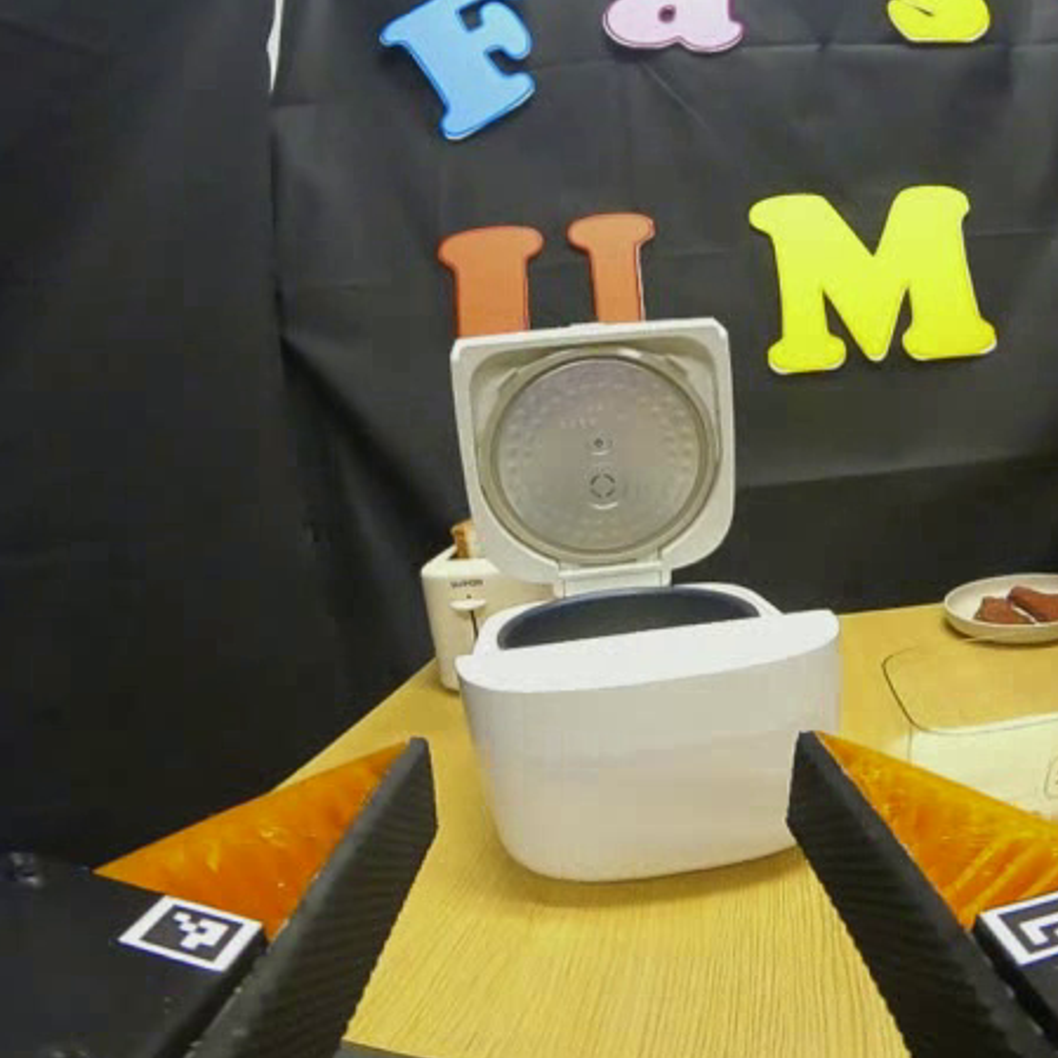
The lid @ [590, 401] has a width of 0.219 meters.
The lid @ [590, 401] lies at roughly 0.594 meters from the camera.
